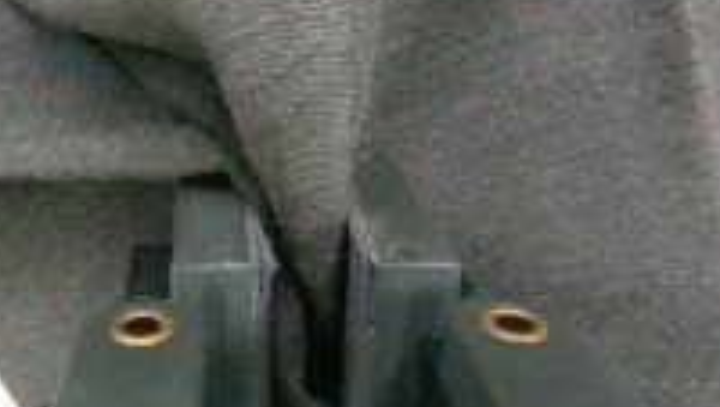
Prompt: Find the depth of pixel x=379, y=333.
Response: I'd estimate 0.082 meters.

Prompt: How far back from the lens is pixel x=487, y=311?
Response: Estimated at 0.078 meters.

Prompt: Pixel x=106, y=95 closer than pixel x=459, y=113? True or false?
Response: True

Prompt: I'd like the distance from the camera to pixel x=509, y=70.
Response: Roughly 0.155 meters.

Prompt: Find the depth of pixel x=415, y=243.
Response: Approximately 0.084 meters.

